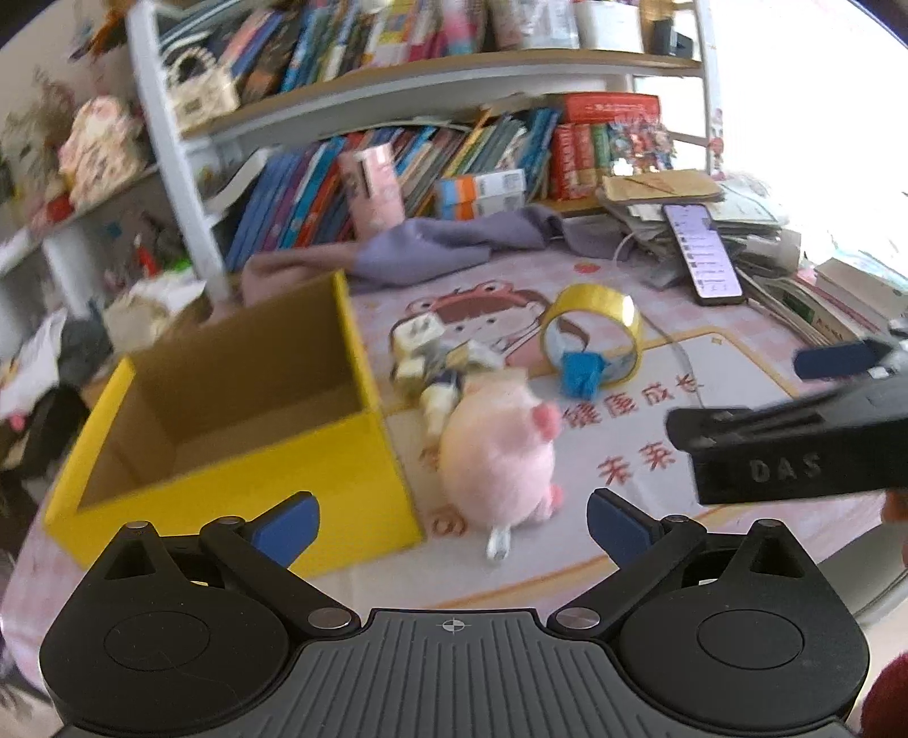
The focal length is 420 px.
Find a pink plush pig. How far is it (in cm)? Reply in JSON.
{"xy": [496, 455], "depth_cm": 22.9}
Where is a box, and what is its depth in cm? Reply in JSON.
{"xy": [250, 411], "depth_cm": 40.3}
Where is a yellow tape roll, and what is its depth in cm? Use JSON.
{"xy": [581, 298], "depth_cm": 33.0}
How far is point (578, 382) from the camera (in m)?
0.35
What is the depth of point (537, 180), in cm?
69.9
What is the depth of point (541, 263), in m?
0.60
